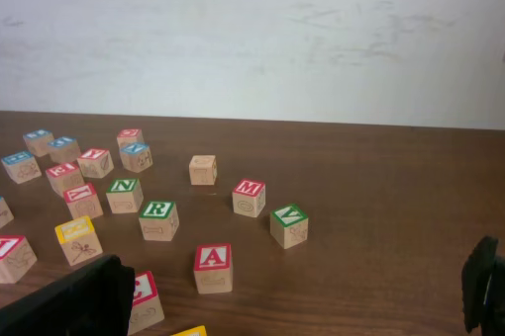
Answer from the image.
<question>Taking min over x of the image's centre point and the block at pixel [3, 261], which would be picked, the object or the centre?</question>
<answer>the object</answer>
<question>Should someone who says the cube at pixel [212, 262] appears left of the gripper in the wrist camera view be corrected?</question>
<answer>no</answer>
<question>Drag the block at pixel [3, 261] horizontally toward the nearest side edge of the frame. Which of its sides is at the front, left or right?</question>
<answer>left</answer>
